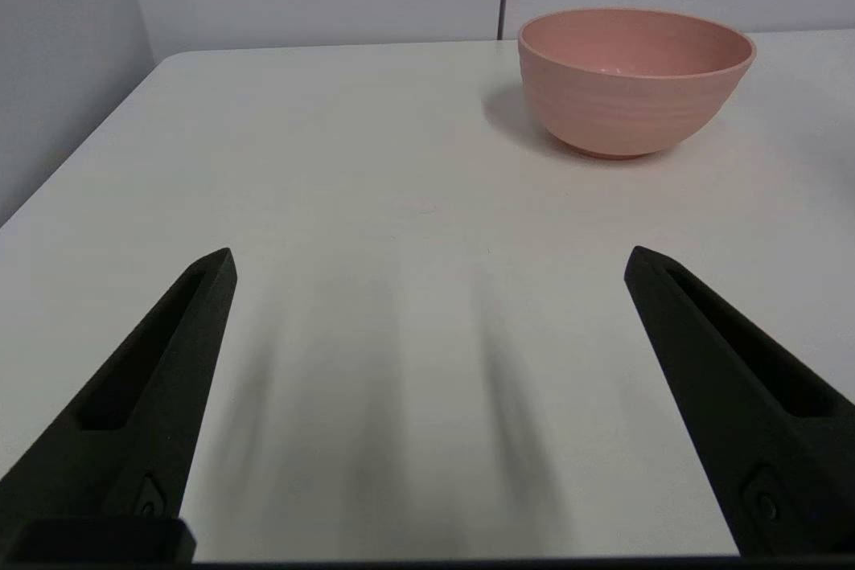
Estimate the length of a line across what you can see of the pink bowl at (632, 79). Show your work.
Real span ≈ 12.8 cm
Opposite edges: (522, 83), (738, 83)
Apparent span = 738 − 522 = 216 px
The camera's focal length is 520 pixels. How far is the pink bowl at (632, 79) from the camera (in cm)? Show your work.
Distance from the camera = focal length × real span ÷ apparent span = 520 × 12.8 ÷ 216 = 30.8 cm
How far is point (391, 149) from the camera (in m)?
0.39
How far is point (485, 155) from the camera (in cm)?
37.6
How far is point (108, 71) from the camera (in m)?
0.49
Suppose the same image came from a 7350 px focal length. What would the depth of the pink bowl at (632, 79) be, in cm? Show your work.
Distance from the camera = focal length × real span ÷ apparent span = 7350 × 12.8 ÷ 216 = 435.6 cm
